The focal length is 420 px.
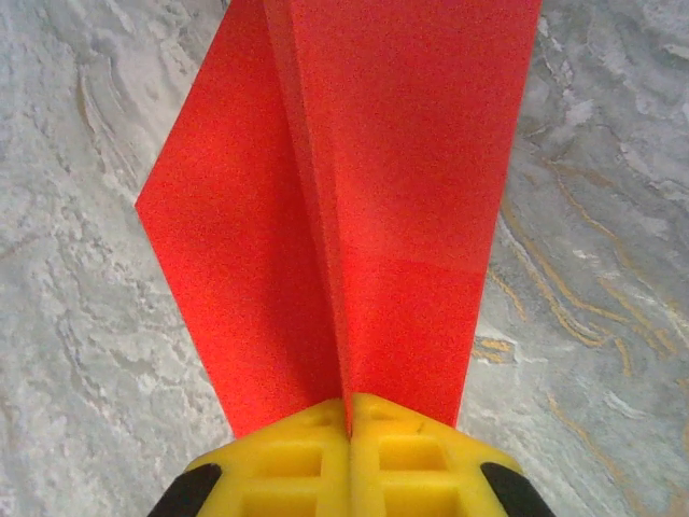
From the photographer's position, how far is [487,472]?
0.200 ft

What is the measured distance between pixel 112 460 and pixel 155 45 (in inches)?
4.94

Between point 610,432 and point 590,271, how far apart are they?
3.7 centimetres

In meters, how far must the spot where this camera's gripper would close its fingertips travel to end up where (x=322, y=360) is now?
0.016

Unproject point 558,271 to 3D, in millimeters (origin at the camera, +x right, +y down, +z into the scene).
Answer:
(52, 3, 103)

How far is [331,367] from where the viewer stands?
0.333 ft

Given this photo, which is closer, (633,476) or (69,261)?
(633,476)

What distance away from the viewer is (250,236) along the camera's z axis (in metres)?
0.113

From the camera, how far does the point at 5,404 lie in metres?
0.107

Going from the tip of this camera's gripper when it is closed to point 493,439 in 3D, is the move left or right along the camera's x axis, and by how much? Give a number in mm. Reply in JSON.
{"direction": "right", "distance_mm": 32}

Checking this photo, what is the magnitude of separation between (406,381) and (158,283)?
0.070 metres

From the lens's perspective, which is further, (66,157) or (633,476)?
(66,157)

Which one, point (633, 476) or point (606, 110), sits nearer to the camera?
point (633, 476)

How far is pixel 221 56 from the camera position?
13.2cm

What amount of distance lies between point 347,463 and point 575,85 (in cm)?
11.6

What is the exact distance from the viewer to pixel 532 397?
0.311 ft

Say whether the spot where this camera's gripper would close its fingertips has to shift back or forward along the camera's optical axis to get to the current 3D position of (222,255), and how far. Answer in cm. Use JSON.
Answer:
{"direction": "forward", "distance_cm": 1.9}

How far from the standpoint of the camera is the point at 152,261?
0.115 meters

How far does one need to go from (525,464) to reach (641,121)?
0.094m

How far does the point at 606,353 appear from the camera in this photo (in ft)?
0.315

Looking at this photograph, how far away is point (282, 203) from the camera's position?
0.378 ft

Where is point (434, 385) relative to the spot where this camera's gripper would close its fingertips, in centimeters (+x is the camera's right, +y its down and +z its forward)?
(1.9, -0.6, 0.4)

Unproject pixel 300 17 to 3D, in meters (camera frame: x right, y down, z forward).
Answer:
(-0.014, -0.075, 0.130)

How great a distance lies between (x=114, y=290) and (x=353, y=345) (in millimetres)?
67

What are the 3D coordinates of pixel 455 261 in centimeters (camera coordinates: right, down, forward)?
(2.7, 0.1, 10.5)
